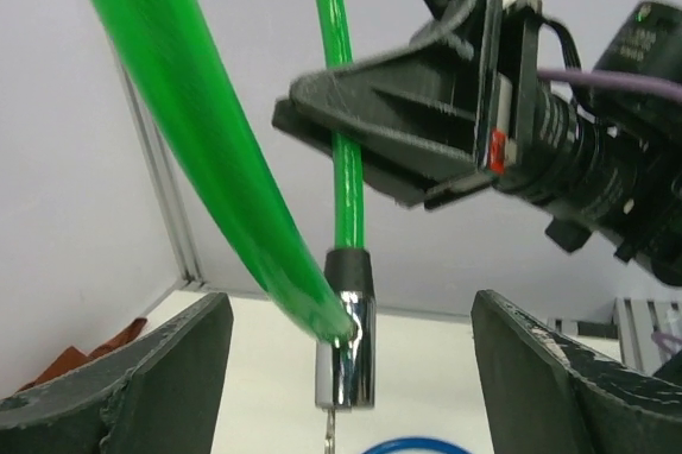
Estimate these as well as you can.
Is the fingertip distance to the silver ferrule at 346,363 shorter than 7 centimetres? Reply YES or NO. YES
